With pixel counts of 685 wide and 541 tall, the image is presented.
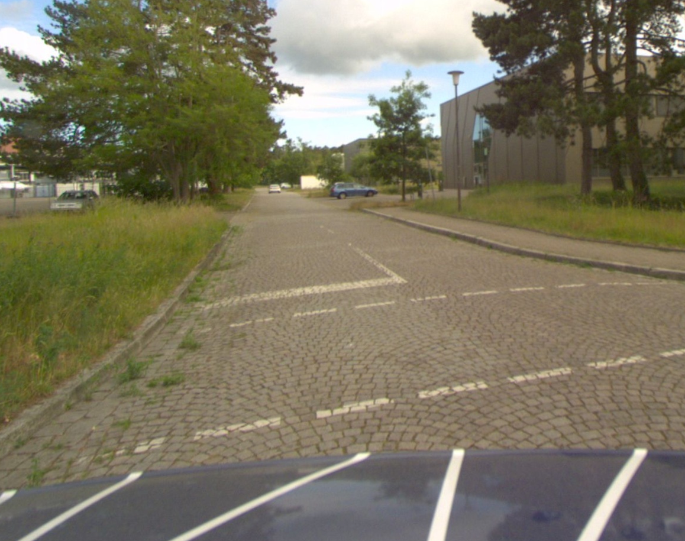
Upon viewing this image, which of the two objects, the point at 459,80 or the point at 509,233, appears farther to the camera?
the point at 459,80

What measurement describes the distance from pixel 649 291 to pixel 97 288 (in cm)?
730

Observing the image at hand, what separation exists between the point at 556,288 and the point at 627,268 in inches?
83.2

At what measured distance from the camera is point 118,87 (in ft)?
102

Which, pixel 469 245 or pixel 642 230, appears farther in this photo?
pixel 469 245

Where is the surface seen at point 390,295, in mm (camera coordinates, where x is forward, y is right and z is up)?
(7898, 748, -356)

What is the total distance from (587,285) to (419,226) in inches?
408

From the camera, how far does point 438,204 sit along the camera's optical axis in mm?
21546

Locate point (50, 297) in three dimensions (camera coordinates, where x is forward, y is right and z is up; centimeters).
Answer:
(620, -276, -20)

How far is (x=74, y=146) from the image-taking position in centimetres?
3692

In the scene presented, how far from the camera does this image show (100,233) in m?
14.6

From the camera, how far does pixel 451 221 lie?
19.0 m

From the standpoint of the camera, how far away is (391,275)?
31.2ft

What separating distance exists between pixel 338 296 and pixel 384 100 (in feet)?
84.1

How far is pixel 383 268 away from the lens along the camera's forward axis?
1030 centimetres

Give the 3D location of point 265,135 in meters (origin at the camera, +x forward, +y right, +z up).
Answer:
(31.03, -4.05, 7.60)

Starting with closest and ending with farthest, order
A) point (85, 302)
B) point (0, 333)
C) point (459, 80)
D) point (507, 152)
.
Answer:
point (0, 333) < point (85, 302) < point (459, 80) < point (507, 152)

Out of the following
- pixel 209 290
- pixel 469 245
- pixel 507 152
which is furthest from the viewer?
pixel 507 152

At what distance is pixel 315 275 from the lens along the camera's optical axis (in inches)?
395

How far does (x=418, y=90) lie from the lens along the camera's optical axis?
29752 millimetres

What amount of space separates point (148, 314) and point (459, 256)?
7016mm

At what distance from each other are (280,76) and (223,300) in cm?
4007

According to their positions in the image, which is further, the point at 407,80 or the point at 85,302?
the point at 407,80
